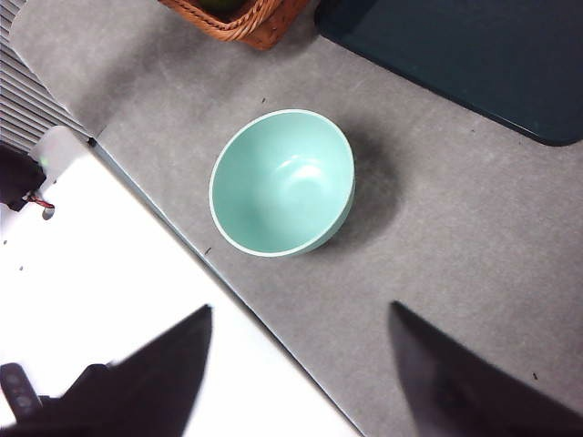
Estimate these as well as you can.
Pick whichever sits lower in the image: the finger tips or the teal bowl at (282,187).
The finger tips are lower in the image.
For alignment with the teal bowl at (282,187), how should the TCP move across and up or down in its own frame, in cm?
You'd move 1.5 cm left and 3.6 cm down.
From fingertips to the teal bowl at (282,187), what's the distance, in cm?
Something like 25.3 cm.
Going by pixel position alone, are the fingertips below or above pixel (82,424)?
The fingertips appear above pixel (82,424) in the shot.
